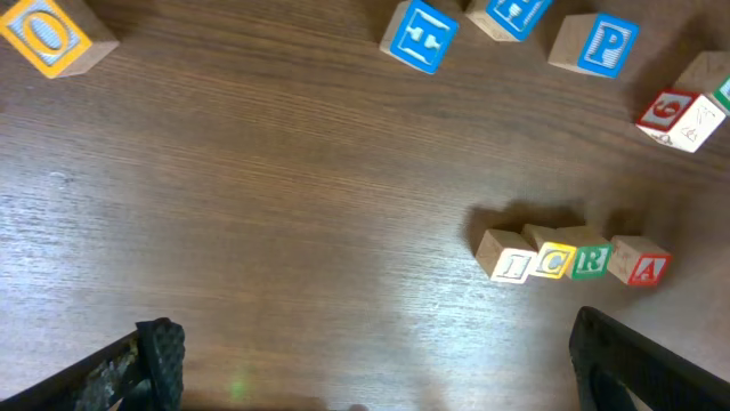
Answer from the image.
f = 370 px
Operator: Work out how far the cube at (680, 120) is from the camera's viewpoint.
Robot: 24.7 cm
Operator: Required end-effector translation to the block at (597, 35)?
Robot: 13.7 cm to the right / 6.7 cm up / 16.8 cm forward
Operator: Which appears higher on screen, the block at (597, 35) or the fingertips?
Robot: the block at (597, 35)
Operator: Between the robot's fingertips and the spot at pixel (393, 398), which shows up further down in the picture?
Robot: the spot at pixel (393, 398)
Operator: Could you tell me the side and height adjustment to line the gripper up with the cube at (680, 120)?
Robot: 21.3 cm to the right / 1.5 cm up
